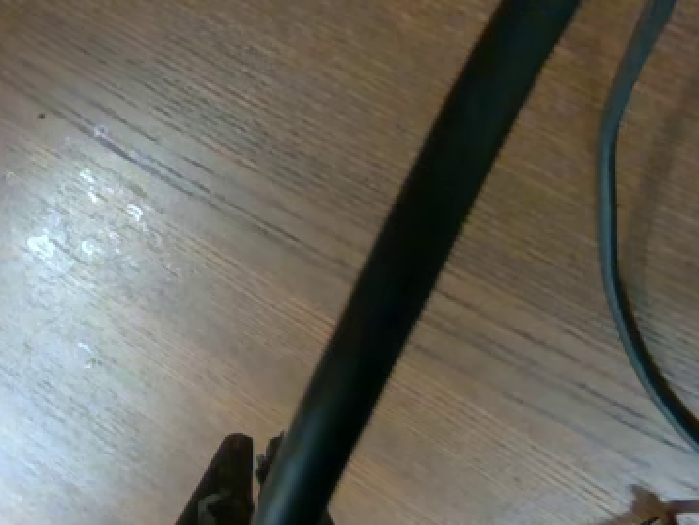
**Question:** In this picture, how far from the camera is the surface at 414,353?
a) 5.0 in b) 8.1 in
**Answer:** b

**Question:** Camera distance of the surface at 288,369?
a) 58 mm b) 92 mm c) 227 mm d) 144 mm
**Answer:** c

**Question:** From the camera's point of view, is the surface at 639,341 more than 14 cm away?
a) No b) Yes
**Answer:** b

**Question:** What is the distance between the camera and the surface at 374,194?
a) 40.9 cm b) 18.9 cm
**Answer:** b

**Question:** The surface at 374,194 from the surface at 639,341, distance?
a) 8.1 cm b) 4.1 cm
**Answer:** a

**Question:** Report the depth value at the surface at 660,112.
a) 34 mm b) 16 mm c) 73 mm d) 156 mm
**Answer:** d

